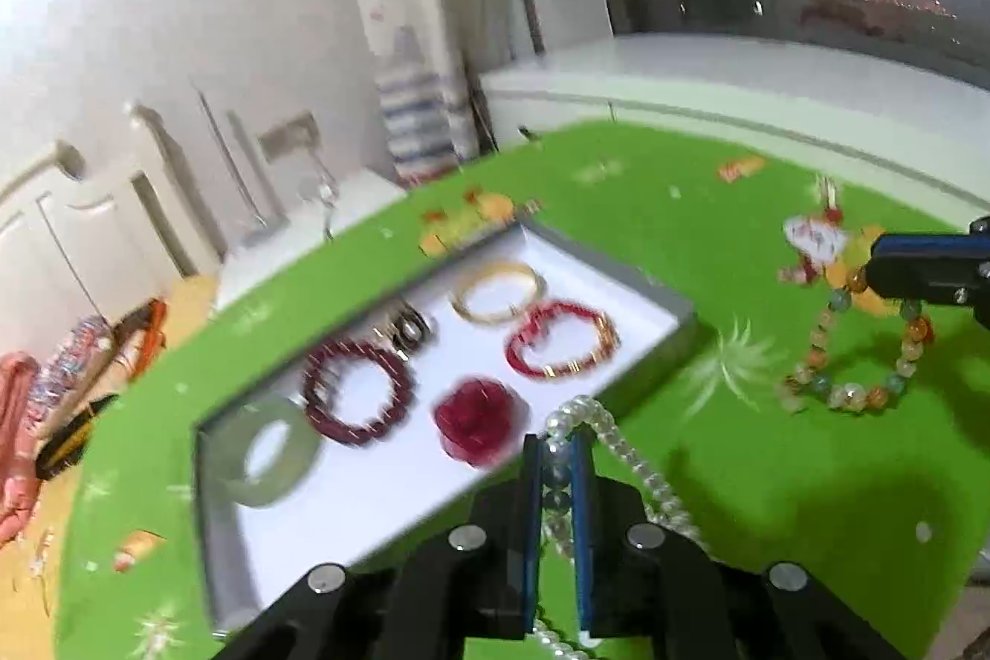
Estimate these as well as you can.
> Judging by the image, how wide do you think the red fabric flower at x=474, y=419 is? (in m) No need to be exact. Digits only.
0.04
> Straight-line distance, the red fabric flower at x=474, y=419 to the white tray at x=358, y=499? (in m) No need to be exact. Digits only.
0.08
> Let me know the depth of the red fabric flower at x=474, y=419. (in m) No need to be exact. Digits only.
0.21
